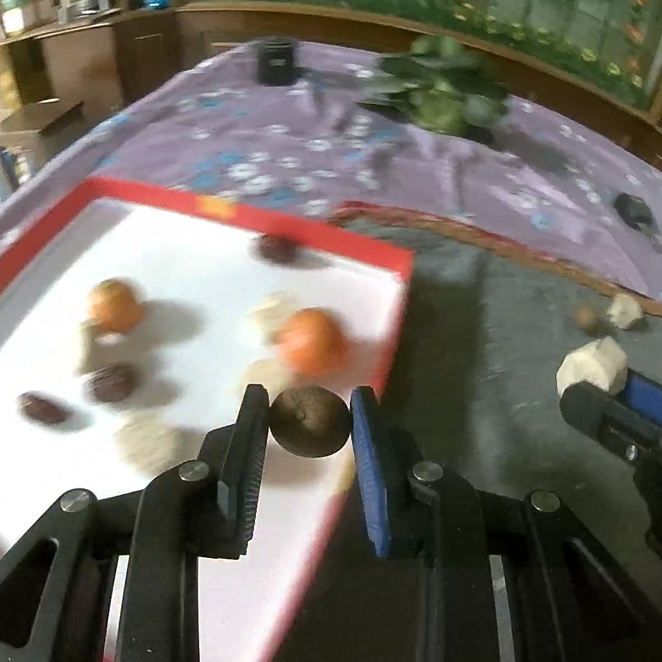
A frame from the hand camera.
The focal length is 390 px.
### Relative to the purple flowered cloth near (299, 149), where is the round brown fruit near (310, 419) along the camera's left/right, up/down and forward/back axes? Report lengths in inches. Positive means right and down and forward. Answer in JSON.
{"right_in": 0.3, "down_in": 7.4, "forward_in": -9.9}

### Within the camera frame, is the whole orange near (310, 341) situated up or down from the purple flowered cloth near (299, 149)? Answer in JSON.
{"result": "down"}

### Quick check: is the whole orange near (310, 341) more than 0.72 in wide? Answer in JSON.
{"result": true}

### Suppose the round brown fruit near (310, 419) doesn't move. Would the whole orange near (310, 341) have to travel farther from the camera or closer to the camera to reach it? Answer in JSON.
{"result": "closer"}

